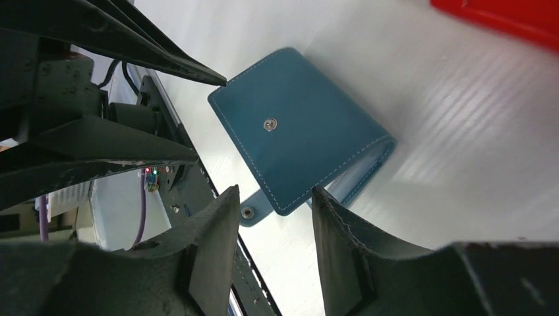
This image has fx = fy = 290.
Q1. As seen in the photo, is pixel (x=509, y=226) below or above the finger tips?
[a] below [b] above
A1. a

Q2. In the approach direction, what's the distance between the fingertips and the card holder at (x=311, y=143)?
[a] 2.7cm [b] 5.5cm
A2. a

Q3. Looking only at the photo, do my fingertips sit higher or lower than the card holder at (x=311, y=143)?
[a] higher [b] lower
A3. b

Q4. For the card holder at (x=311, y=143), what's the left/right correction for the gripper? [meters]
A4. Right: 0.020m.

